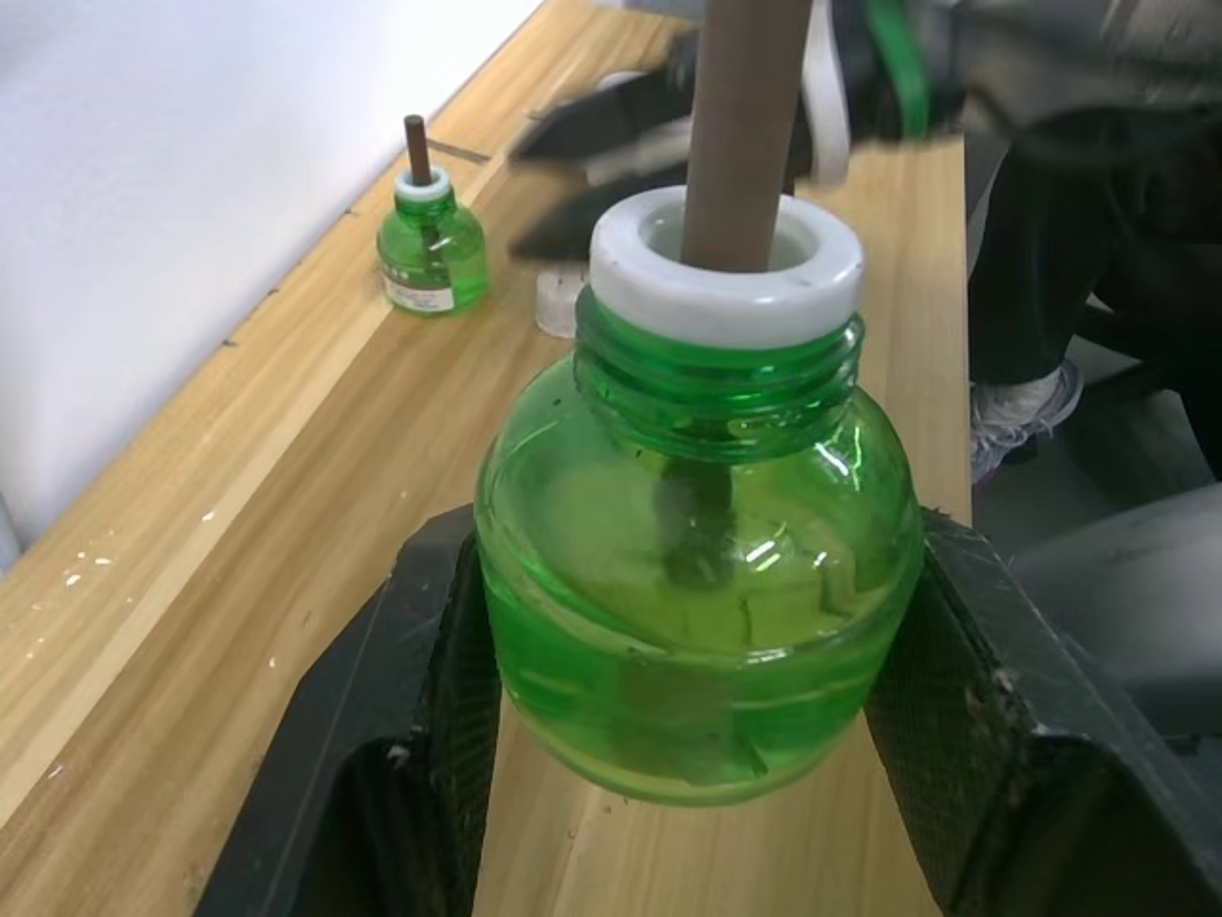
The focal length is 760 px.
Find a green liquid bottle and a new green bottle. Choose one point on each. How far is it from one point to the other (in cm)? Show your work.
Green liquid bottle: pixel (697, 514), depth: about 6.3 cm
New green bottle: pixel (430, 239), depth: about 28.2 cm
Gap in the image plane: about 11.4 cm
Depth gap = 28.2 - 6.3 = 21.9 cm
Distance = sqrt(gap in the image plane^2 + depth gap^2) = sqrt(11.4^2 + 21.9^2) = 24.7 cm
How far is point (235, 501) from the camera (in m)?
0.25
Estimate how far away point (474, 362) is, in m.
0.30
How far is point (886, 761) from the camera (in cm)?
8.0
